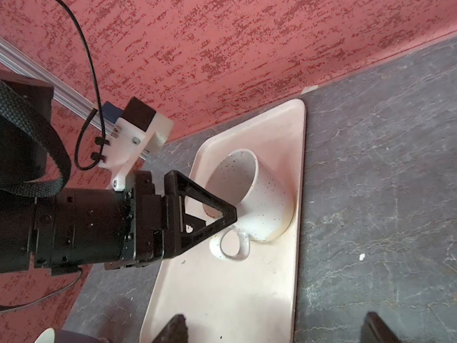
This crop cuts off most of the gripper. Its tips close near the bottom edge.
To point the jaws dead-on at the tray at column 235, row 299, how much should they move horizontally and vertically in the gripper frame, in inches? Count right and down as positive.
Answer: [-1.6, 8.3]
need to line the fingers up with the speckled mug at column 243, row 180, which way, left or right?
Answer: left
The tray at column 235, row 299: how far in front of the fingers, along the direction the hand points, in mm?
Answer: 190
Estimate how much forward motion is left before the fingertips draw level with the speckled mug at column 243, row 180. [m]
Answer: 0.277
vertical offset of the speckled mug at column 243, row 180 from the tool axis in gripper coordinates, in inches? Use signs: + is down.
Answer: 3.6
